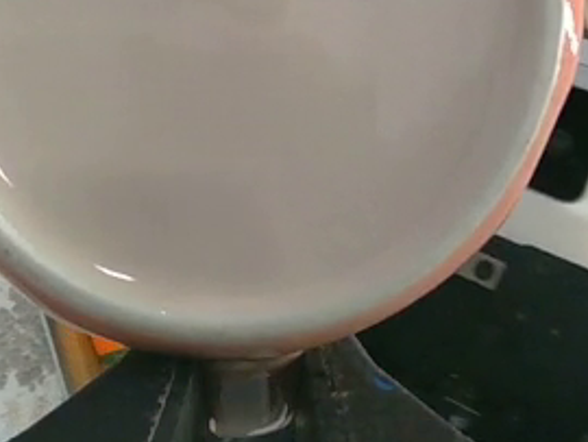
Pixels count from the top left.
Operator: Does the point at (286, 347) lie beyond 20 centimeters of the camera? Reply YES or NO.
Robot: NO
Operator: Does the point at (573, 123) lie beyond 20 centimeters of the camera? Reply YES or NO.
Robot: YES
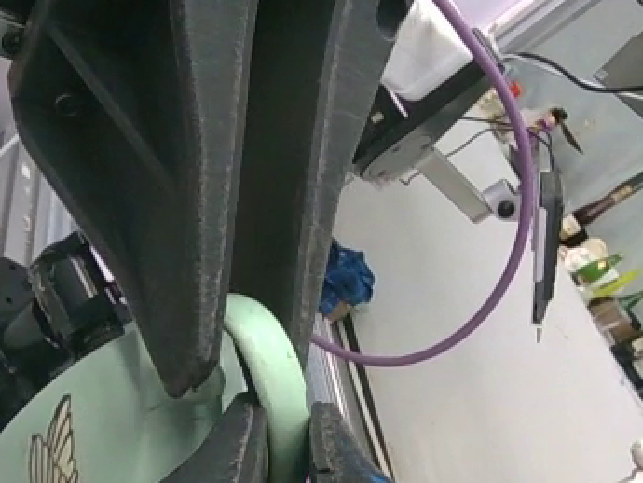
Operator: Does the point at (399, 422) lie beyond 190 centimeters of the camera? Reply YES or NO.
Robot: YES
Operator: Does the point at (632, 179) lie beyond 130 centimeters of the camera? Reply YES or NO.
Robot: YES
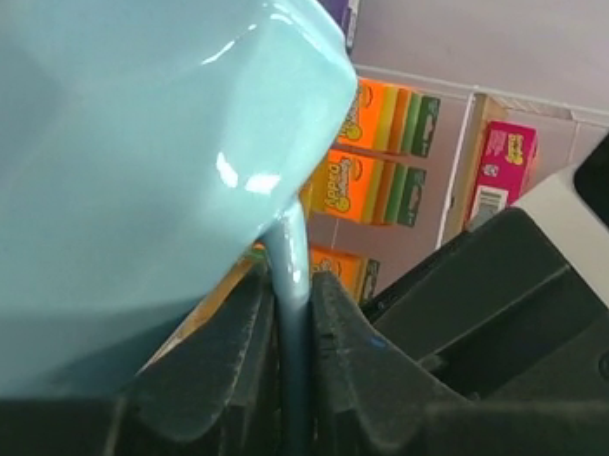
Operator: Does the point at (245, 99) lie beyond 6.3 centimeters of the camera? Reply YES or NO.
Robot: YES
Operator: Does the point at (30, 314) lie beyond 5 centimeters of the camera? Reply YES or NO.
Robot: YES
